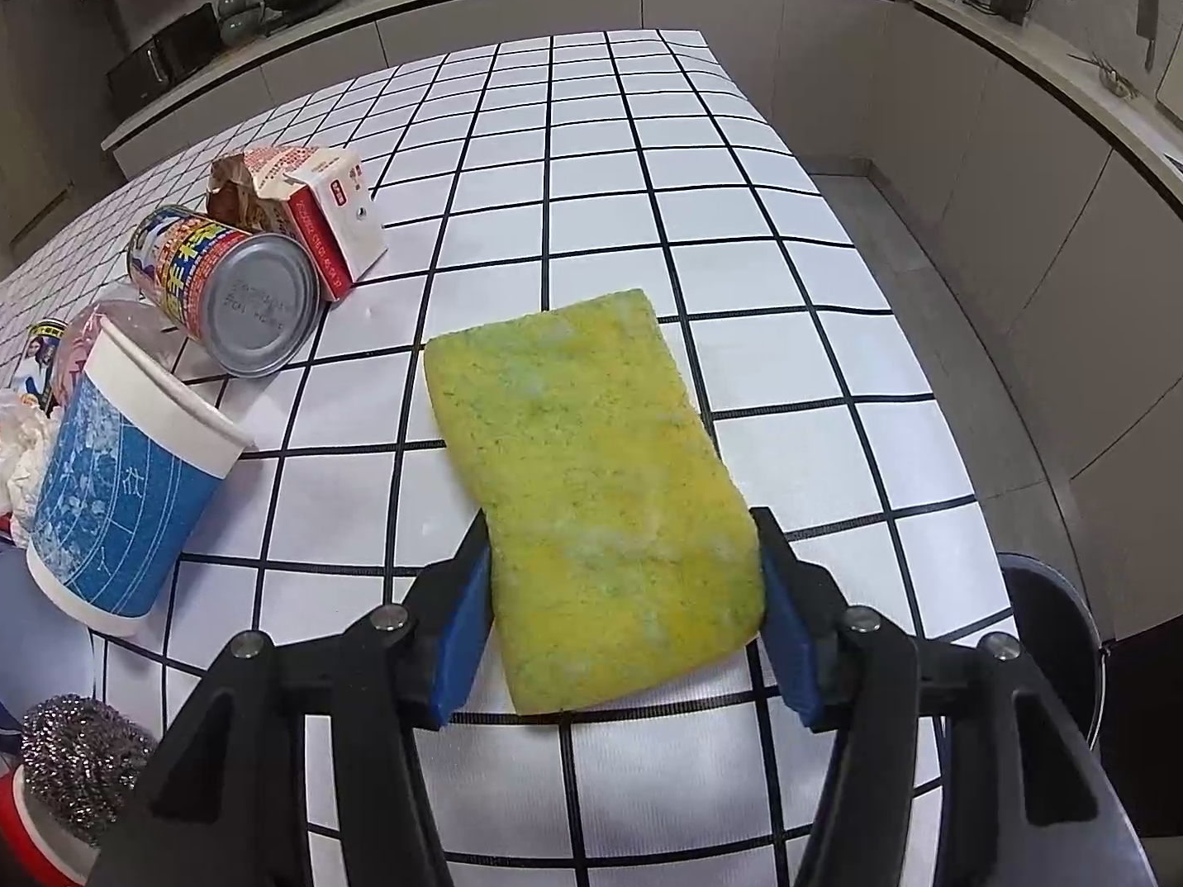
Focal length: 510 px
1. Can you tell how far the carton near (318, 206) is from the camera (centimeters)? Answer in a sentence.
Relative to the camera, the carton near (318, 206) sits at a depth of 15.9 cm.
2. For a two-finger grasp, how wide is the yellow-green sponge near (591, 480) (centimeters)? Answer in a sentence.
The true width of the yellow-green sponge near (591, 480) is 5.7 cm.
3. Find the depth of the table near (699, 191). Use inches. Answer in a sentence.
The estimated depth of the table near (699, 191) from the camera is 8.4 in.
